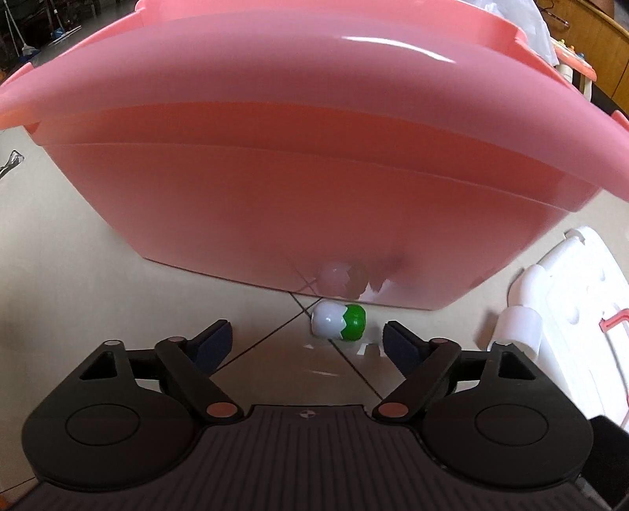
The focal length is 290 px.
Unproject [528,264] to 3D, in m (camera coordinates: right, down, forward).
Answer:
(0.193, 0.008, 0.201)

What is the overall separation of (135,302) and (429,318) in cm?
20.1

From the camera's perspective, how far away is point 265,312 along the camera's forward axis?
0.584 feet

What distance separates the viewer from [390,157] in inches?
2.74

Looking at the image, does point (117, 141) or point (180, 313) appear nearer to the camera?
point (117, 141)

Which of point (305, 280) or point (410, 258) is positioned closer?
point (410, 258)

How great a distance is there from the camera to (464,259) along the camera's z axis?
112 mm

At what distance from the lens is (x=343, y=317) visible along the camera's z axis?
158 millimetres

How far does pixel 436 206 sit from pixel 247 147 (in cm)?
6.0

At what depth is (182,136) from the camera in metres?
0.074

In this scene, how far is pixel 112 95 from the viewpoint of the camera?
0.047 metres

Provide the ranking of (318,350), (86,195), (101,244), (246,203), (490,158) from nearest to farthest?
1. (490,158)
2. (246,203)
3. (86,195)
4. (318,350)
5. (101,244)

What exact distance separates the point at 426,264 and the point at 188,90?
0.368 ft

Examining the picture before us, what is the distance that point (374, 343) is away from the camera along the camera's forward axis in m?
0.169

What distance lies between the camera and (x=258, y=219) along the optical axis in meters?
0.112

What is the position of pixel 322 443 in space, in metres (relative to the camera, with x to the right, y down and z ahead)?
(0.003, 0.036, 0.048)

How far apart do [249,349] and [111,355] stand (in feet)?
0.316

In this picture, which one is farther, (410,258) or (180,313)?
(180,313)

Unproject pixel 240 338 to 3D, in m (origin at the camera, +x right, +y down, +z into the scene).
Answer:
(-0.040, 0.051, 0.169)

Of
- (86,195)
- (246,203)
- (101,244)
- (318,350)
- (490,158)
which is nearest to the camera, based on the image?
(490,158)

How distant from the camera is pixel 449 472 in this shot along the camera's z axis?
0.121ft

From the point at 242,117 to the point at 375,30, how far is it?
39 millimetres

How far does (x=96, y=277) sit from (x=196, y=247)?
0.114 metres
